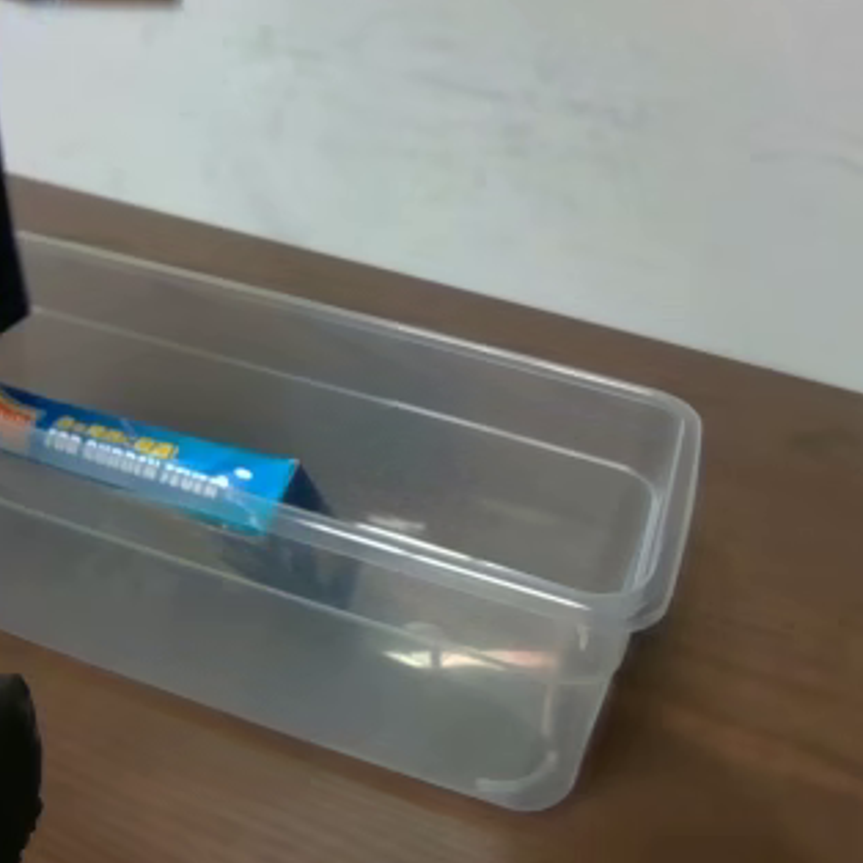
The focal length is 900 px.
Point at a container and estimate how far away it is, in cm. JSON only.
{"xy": [405, 625], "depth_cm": 24.0}
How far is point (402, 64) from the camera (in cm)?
58.8
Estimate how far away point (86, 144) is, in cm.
71.0
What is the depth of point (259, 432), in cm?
37.3
